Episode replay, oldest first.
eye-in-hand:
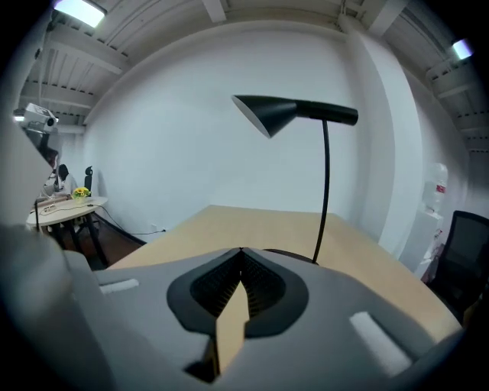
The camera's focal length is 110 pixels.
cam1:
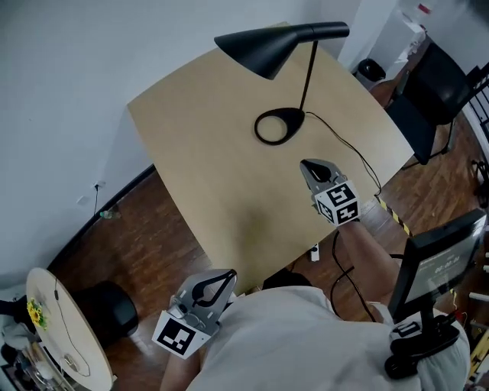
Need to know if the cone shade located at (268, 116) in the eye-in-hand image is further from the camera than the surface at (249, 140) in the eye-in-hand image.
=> no
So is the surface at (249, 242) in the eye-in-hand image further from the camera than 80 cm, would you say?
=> no
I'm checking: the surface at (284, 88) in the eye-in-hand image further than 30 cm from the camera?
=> yes
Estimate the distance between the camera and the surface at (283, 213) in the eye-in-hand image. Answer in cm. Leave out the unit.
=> 72.9
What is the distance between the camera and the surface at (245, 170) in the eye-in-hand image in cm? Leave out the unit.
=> 77.7
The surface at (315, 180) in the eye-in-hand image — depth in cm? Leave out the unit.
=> 70.1
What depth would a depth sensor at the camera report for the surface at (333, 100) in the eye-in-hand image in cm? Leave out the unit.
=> 56.2
